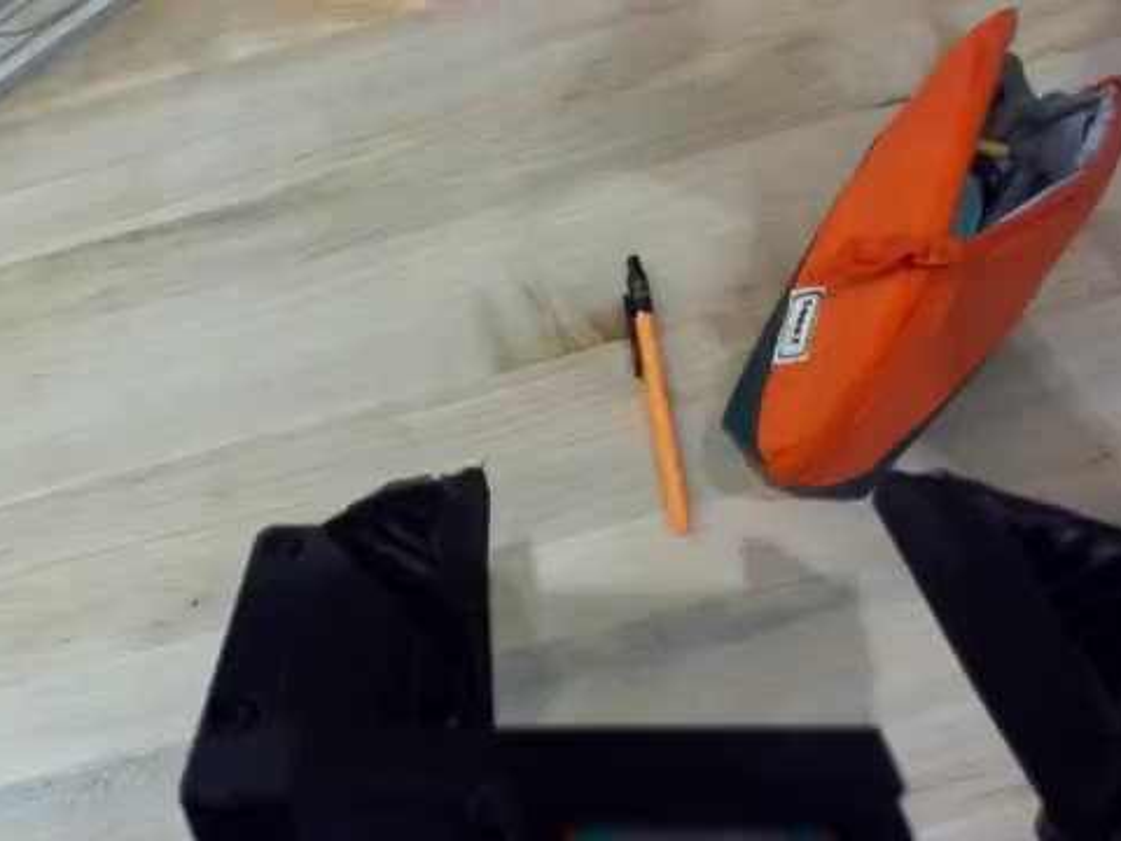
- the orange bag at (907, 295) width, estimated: 9.4cm.
